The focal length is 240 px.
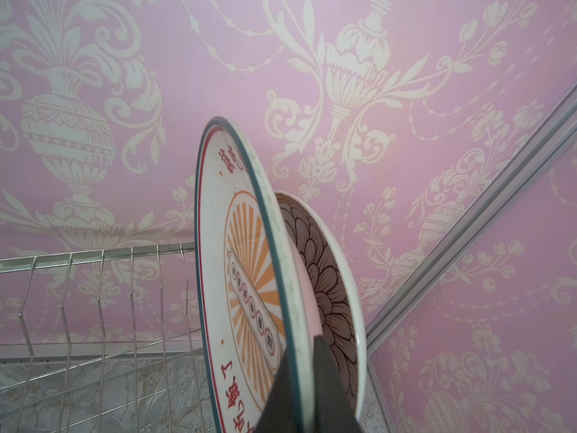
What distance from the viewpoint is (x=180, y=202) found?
344 mm

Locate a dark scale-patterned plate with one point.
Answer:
(331, 280)

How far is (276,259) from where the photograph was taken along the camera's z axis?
2.75 inches

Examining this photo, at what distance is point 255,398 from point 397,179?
32.8 cm

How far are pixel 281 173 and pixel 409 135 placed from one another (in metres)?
0.184

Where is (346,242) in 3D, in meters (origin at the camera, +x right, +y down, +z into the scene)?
(0.109, 0.045, 0.442)

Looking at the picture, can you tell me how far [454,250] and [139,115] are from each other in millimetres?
549

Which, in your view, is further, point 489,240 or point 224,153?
point 489,240

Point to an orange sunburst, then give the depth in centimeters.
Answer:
(246, 270), 16.5 centimeters

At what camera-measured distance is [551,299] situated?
0.331 m

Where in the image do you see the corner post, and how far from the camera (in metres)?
(482, 209), 0.410 metres

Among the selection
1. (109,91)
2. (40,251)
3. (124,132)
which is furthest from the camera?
(40,251)

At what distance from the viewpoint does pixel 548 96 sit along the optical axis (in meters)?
0.313

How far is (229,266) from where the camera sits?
0.626 feet

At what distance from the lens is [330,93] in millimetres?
281

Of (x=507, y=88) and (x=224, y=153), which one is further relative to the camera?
(x=507, y=88)

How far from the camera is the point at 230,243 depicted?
0.602 feet

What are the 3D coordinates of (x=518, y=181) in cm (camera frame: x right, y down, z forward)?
(36.9, -5.2, 36.4)

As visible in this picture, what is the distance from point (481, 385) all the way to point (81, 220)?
66.8 cm

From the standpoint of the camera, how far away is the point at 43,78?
245mm
